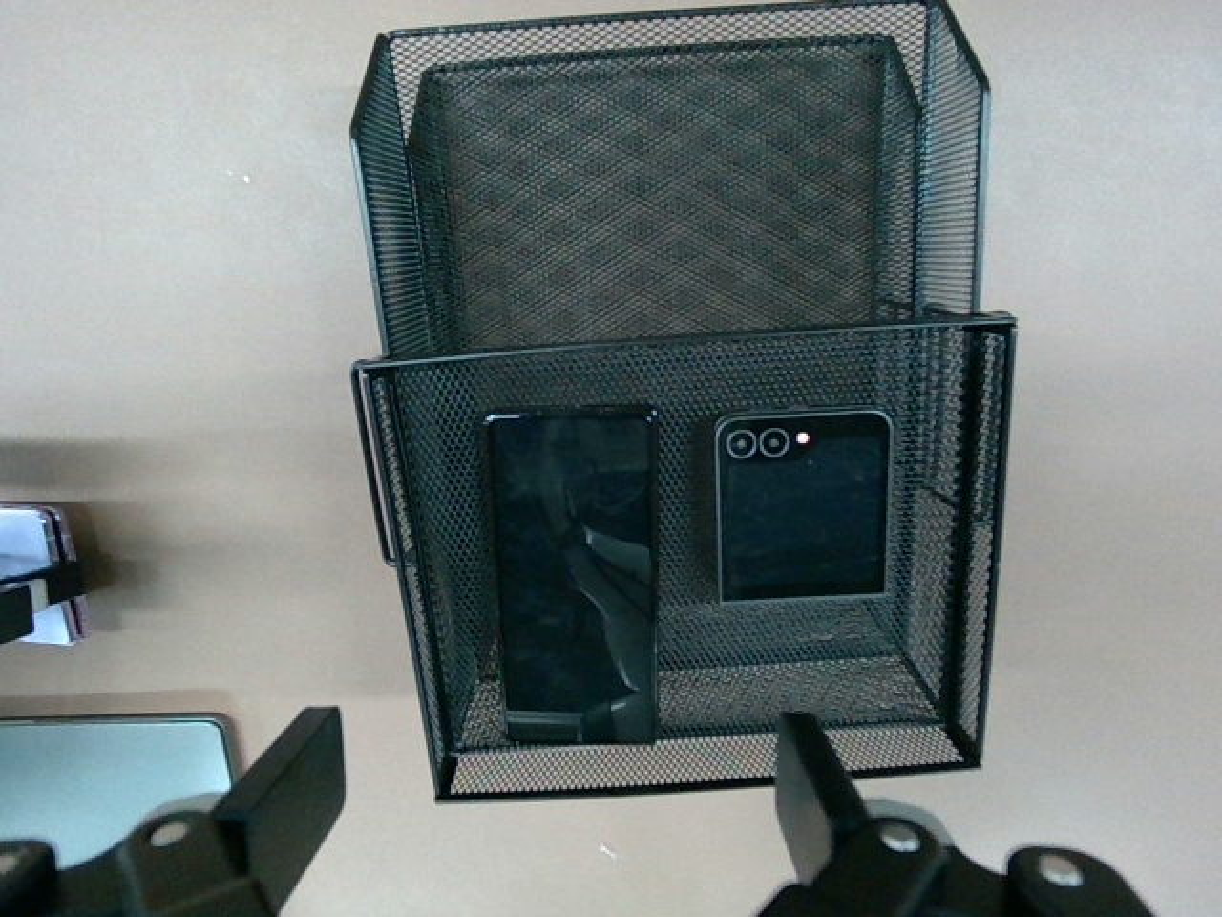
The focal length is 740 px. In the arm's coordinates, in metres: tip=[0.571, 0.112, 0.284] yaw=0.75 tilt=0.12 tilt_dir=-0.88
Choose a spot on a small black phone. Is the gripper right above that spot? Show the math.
Small black phone: at (575, 472)
Going straight down, the gripper lands at: (589, 519)
Gap right in the image: about -0.006 m
Gap up in the image: about 0.020 m
Image right, in the arm's axes = (cos(yaw), sin(yaw)) = (cos(0.75), sin(0.75)) = (0.732, 0.682)
Image up, in the arm's axes = (-sin(yaw), cos(yaw)) = (-0.682, 0.732)
Move = gap right * image right + gap up * image up = -0.006 * (0.732, 0.682) + 0.020 * (-0.682, 0.732) = (-0.018, 0.011) m
Goal = tip + move = (0.571, 0.112) + (-0.018, 0.011) = (0.553, 0.123) m
Distance to move = sqrt((-0.018)^2 + 0.011^2) = 0.021 m
Lined up (within 0.02 m)? 0.021 >= 0.02, so no
